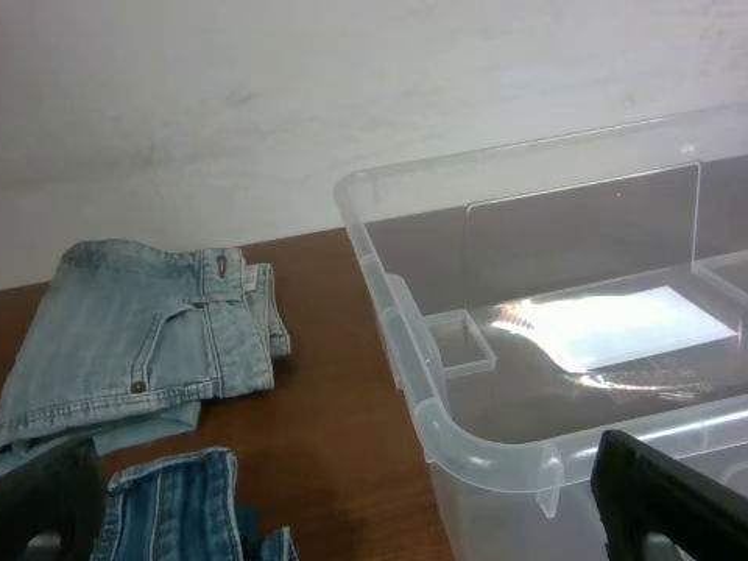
Q1. How far is the denim @ (158, 335) beyond where the jaws currently end, along the gripper axis?
A1. About 26.4 cm, forward only.

Q2. Camera view: the denim @ (158, 335) left or right of the gripper?
A2. The answer is left.

